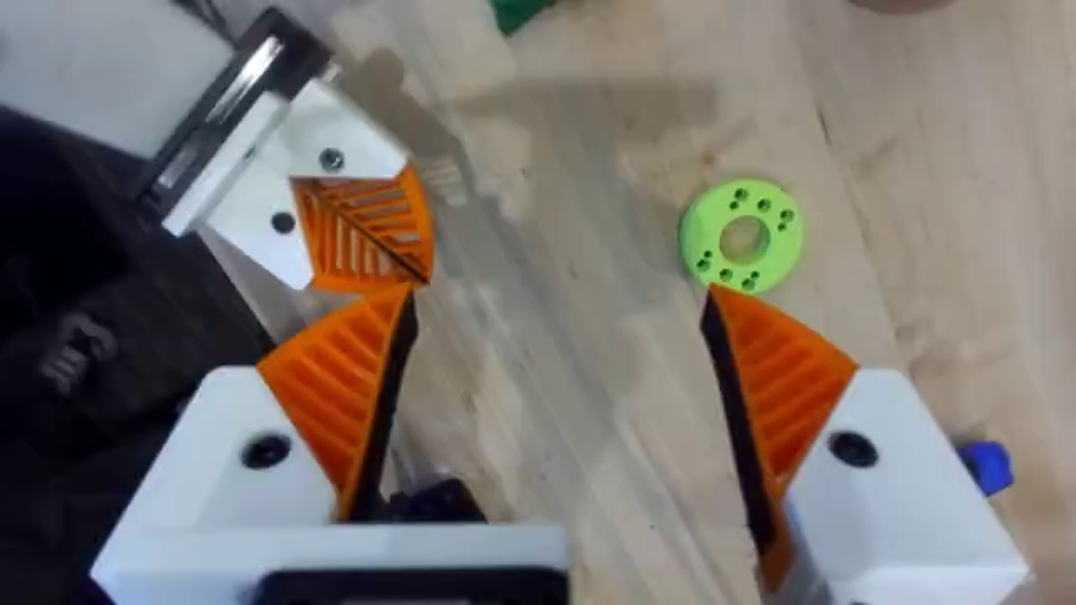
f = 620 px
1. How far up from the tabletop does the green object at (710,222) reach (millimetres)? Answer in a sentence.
It's 21 millimeters tall.
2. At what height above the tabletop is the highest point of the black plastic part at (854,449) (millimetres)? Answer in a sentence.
Its top is 383 millimeters up.
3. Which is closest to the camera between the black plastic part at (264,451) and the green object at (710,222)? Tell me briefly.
The black plastic part, I think.
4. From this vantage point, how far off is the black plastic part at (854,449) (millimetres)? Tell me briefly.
Around 95 millimeters.
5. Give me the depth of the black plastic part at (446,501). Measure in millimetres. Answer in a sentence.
The depth is 533 millimeters.
